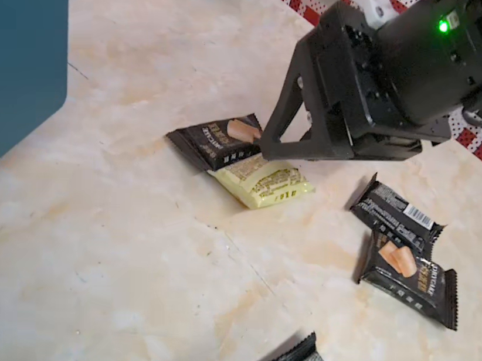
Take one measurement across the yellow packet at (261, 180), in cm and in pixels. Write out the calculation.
Physical size ≈ 4.2 cm
Endpoints: (253, 155), (269, 205)
Size in pixels = √((269 − 253)² + (205 − 155)²) = 52 px
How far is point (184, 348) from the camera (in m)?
0.230
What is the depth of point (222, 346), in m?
0.239
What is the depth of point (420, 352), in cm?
28.7
